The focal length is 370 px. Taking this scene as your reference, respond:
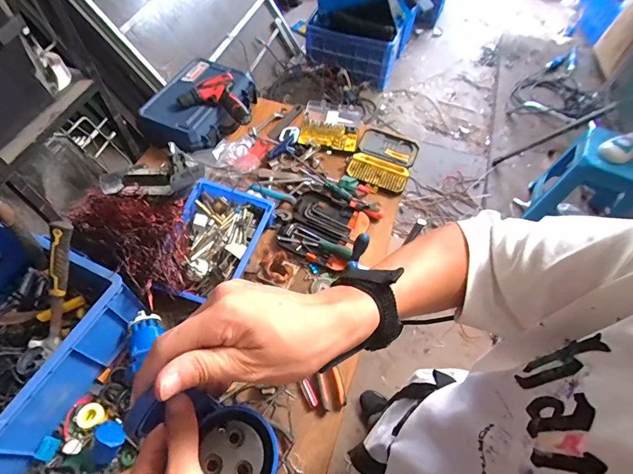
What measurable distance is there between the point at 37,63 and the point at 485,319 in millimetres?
1193

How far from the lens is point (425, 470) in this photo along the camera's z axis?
379 mm

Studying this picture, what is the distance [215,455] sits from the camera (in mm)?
259

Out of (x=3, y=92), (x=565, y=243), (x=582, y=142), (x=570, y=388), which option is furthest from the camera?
(x=582, y=142)

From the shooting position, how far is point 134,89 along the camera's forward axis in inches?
73.64

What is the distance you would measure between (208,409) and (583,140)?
2.541 m

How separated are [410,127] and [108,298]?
2451 mm

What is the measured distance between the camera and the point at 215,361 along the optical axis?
8.50 inches

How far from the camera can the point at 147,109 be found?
115.1 cm

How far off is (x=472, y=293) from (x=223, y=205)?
748mm

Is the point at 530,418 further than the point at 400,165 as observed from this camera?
No

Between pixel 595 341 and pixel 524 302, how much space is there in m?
0.080

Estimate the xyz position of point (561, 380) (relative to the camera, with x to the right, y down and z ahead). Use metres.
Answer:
(0.171, 0.101, 0.256)

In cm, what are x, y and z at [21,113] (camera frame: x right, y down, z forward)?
(-72.4, -30.3, 90.0)

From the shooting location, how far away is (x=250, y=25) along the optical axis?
248.4 centimetres

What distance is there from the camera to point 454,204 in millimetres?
2214

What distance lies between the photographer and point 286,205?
1.068 meters

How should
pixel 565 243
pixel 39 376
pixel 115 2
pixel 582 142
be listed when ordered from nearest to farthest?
pixel 565 243 < pixel 39 376 < pixel 115 2 < pixel 582 142

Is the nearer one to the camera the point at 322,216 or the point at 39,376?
the point at 39,376

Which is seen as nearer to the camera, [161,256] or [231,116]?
[161,256]

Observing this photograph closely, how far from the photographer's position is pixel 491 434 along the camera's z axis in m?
0.310

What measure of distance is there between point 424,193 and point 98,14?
186.3 centimetres

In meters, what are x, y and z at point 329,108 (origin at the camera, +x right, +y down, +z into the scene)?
(0.049, -0.472, 1.349)
